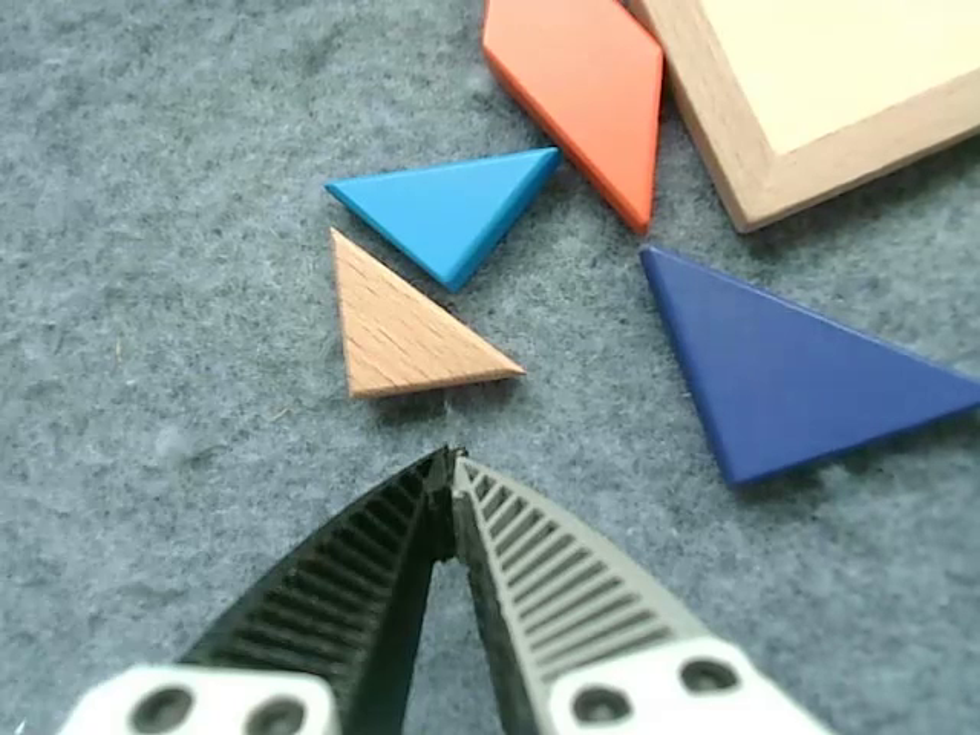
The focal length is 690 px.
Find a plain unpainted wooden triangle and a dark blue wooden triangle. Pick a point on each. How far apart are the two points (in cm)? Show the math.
Plain unpainted wooden triangle: at (401, 329), depth: about 13.3 cm
Dark blue wooden triangle: at (781, 375), depth: about 12.2 cm
Difference in the image plane: about 6.9 cm
Depth difference = 13.3 - 12.2 = 1.1 cm
Total distance = sqrt(difference in the image plane^2 + depth difference^2) = sqrt(6.9^2 + 1.1^2) = 7.0 cm
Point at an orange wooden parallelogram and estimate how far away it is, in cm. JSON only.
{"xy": [581, 83], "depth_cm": 13.2}
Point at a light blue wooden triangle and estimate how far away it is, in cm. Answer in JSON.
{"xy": [454, 209], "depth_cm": 13.4}
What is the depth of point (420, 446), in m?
0.141
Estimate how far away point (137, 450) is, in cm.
15.0
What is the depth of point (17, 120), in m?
0.163
